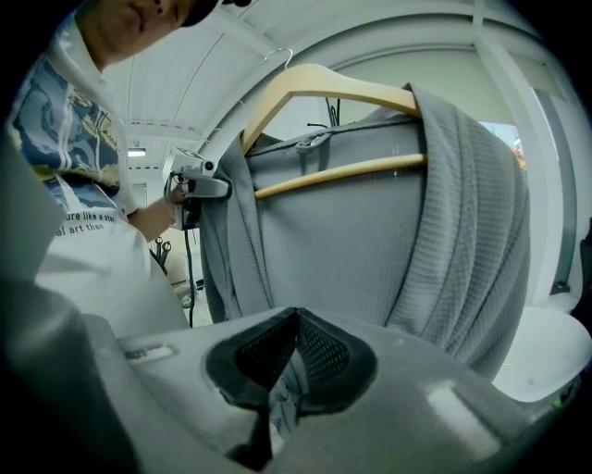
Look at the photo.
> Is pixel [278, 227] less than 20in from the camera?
Yes.
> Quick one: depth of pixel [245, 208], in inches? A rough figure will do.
7in.
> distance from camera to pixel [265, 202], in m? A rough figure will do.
0.16m.
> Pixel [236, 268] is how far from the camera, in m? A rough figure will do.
0.18m.
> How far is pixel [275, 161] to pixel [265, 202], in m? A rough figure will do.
0.05m.
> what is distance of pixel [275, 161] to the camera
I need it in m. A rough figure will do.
0.15m.
